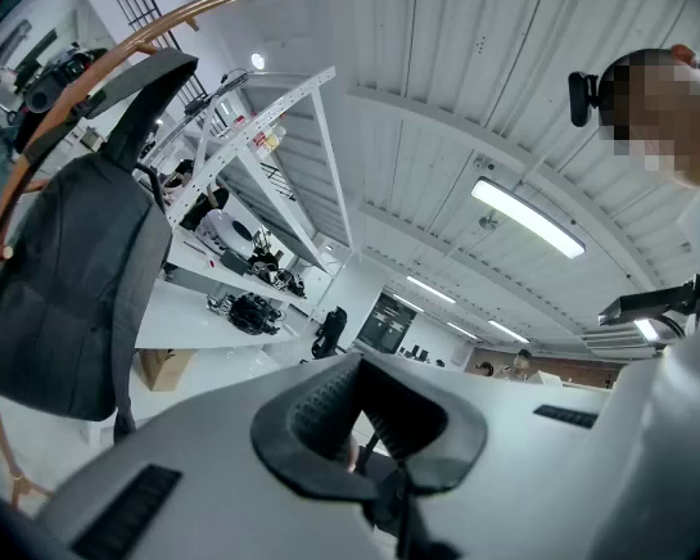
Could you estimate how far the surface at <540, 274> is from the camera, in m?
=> roughly 2.180 meters
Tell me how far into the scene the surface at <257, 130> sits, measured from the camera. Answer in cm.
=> roughly 53.5 centimeters
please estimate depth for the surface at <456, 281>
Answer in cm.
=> roughly 412.6 centimeters
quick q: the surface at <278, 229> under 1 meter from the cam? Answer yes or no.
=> no
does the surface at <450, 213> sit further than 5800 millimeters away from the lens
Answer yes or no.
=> no
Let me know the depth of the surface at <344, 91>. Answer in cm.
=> roughly 129.5 centimeters
